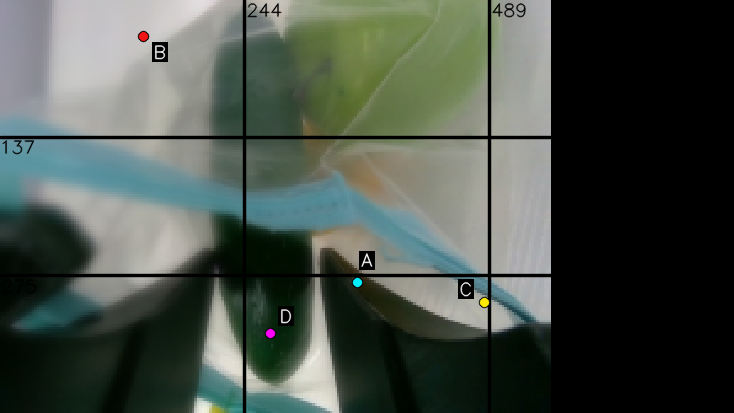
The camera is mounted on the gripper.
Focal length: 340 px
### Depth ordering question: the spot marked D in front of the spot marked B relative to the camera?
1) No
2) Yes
2

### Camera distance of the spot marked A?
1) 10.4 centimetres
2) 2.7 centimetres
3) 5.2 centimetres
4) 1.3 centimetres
1

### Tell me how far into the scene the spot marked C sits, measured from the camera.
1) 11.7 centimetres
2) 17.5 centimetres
2

